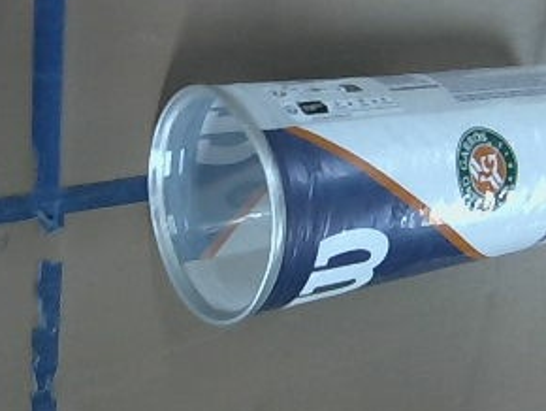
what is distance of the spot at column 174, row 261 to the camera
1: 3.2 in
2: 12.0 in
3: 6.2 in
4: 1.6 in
2: 12.0 in
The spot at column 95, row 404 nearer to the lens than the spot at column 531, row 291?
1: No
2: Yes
2: Yes
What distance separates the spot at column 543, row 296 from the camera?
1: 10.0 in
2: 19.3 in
2: 19.3 in
